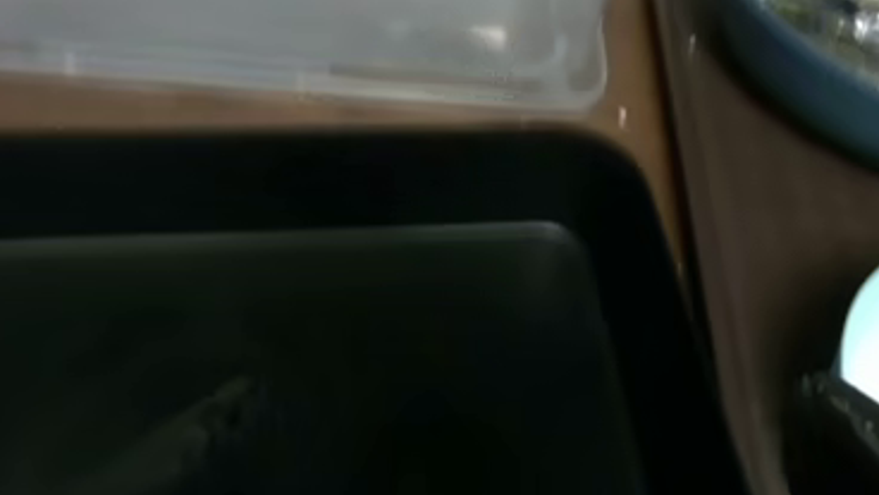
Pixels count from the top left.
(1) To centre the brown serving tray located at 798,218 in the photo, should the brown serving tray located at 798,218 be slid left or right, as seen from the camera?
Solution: Left.
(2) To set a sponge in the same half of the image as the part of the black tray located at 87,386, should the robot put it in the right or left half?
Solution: Left.
